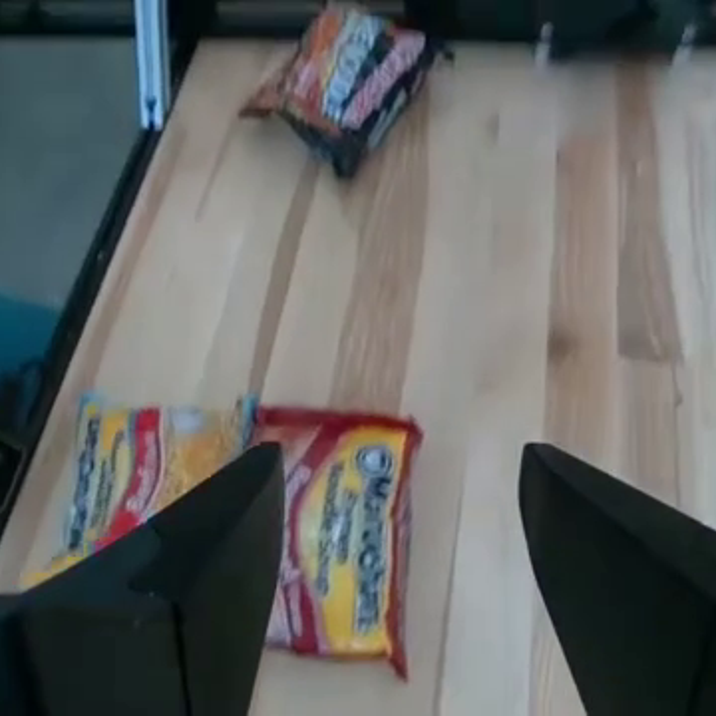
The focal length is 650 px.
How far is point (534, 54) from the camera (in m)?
0.534
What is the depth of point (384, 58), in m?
0.484
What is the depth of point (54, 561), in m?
0.344
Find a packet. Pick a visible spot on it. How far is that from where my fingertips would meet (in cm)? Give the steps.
Where the fingertips would meet: pixel (408, 471), depth ~ 10.9 cm
Packet: pixel (349, 450), depth ~ 35.8 cm
Ahead = object depth - fingertip depth = 35.8 - 10.9 = 24.9 cm
Right of the fingertips ~ -0.9 cm
Down from the fingertips ~ 3.0 cm
Straight-line distance = sqrt(ahead**2 + right**2 + down**2) = sqrt(24.9**2 + (-0.9)**2 + 3.0**2) = 25.1 cm
